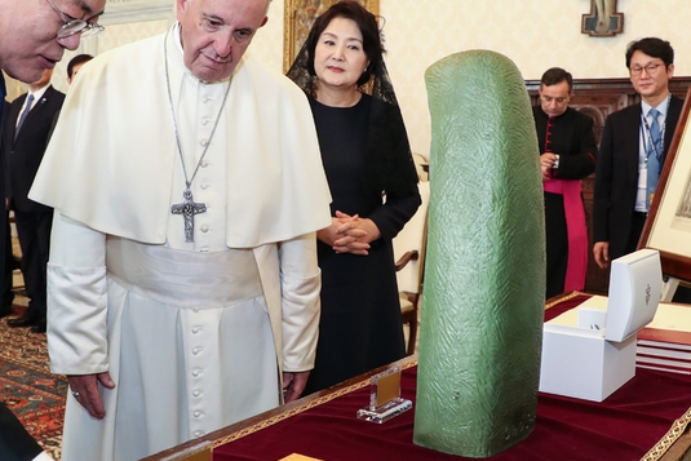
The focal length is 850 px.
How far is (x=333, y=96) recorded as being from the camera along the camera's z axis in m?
3.25

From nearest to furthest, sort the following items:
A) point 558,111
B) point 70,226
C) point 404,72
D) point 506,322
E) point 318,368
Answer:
1. point 506,322
2. point 70,226
3. point 318,368
4. point 558,111
5. point 404,72

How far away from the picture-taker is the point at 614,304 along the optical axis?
192cm

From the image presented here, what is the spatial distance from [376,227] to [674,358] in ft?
4.06

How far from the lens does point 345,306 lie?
3152 mm

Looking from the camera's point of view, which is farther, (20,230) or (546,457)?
(20,230)

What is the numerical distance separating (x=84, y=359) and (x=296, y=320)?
2.13ft

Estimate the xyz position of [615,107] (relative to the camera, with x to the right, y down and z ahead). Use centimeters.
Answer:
(245, -112, 770)

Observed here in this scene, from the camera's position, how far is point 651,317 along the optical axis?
6.67 ft

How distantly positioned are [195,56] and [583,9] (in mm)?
6745

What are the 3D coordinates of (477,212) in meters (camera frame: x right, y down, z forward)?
(0.23, -0.03, 1.51)

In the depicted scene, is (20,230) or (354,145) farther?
(20,230)

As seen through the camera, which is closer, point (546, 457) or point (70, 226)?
point (546, 457)

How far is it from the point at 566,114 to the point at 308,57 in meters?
3.61

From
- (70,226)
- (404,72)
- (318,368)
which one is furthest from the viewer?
(404,72)

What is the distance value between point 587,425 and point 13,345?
558cm

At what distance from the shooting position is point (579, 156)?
20.2ft

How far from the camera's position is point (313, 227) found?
258 centimetres

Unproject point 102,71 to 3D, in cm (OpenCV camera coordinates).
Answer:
(-70, -46, 244)

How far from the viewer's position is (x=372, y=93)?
131 inches

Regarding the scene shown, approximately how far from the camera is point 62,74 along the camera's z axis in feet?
39.4

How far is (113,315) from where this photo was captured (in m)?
2.39

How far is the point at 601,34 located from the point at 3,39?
7.53m
